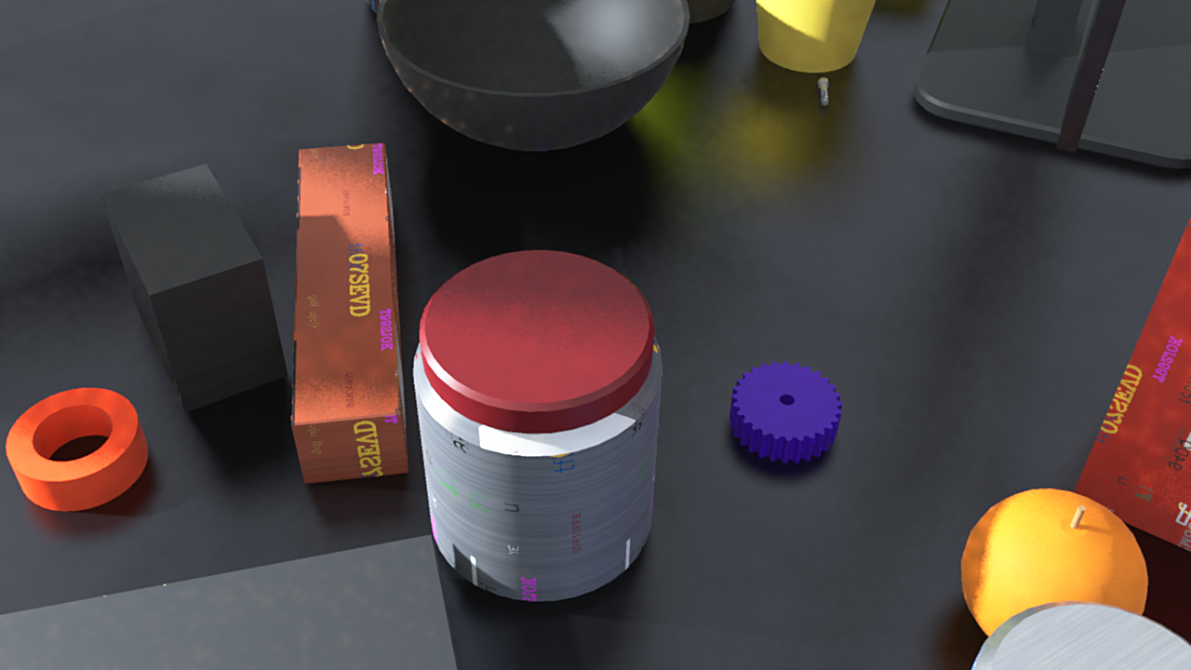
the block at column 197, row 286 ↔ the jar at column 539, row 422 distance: 18 centimetres
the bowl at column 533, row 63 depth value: 76 centimetres
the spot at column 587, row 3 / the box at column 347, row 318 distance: 30 centimetres
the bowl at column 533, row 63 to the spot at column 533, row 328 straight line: 36 centimetres
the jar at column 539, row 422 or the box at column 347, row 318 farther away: the box
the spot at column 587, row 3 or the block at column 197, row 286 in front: the block at column 197, row 286
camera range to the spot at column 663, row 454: 55 centimetres
